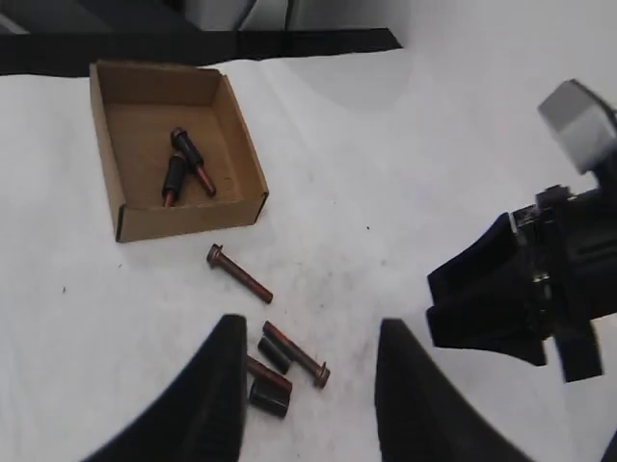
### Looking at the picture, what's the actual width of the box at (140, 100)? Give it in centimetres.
Just about 13.2 cm.

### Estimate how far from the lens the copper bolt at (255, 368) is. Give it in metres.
Roughly 0.348 m.

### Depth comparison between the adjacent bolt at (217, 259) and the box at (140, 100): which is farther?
The more distant is the box.

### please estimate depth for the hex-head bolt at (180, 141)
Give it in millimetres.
Roughly 458 mm from the viewpoint.

